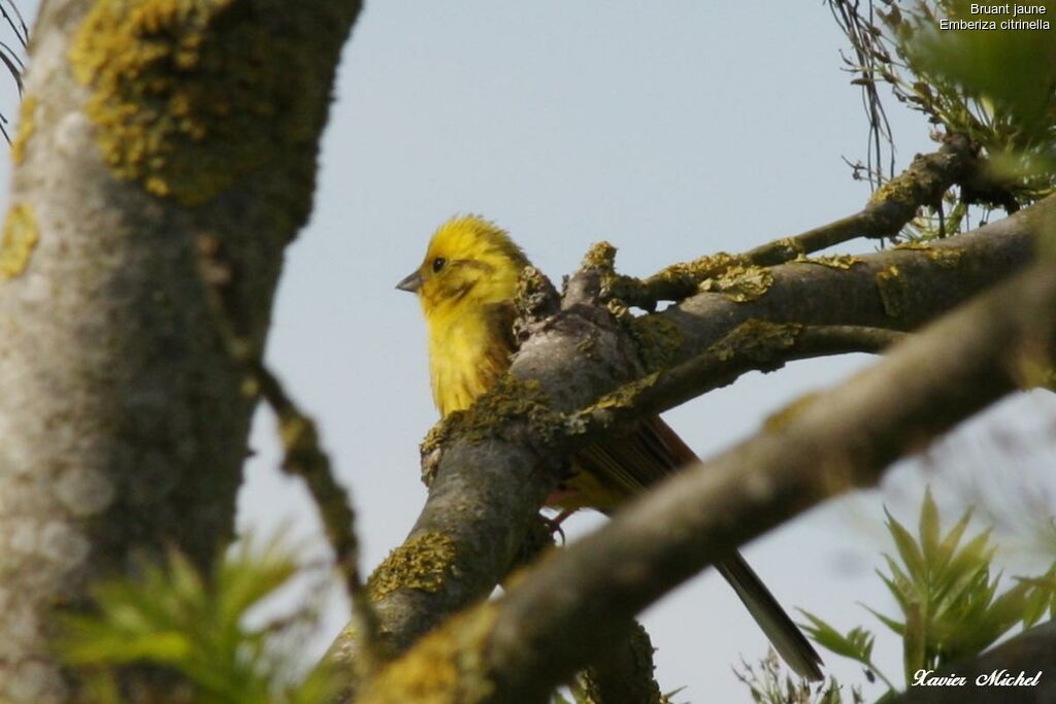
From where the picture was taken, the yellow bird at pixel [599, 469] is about 57 cm away.
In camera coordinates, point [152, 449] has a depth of 31 cm.
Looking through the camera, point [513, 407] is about 44 cm away.
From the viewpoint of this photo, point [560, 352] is 46 cm away.
